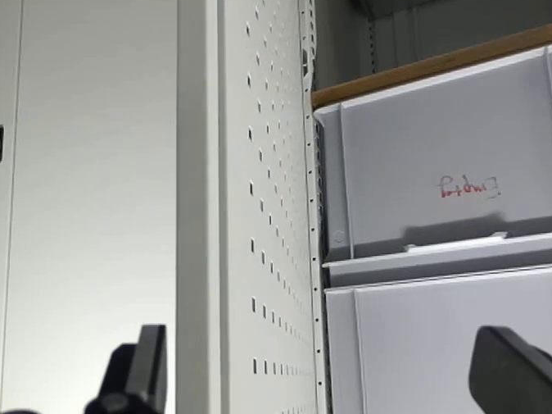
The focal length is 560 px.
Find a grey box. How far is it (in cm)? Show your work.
Pixel: (467, 158)
Edge pixels: (449, 72), (472, 238)
Size in pixels = sqrt((472 - 449)^2 + (238 - 72)^2) = 168 px
Actual size: about 25.6 cm
Distance from the camera = focal length * actual size / size in pixels = 560 * 25.6 / 168 = 85.3 cm
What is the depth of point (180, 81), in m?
0.274
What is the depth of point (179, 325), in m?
0.254
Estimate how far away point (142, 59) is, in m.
1.120
